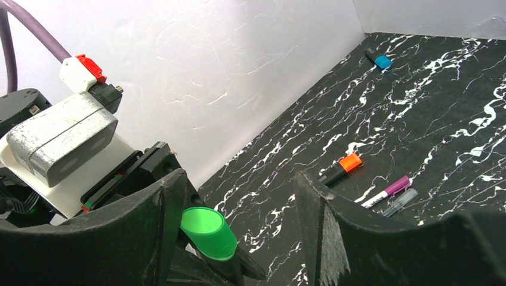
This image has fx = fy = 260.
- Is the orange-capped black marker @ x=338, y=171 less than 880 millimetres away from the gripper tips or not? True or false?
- true
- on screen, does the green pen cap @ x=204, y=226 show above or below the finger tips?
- below
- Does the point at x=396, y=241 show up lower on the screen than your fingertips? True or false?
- true
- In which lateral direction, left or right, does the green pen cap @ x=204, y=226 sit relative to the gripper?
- left
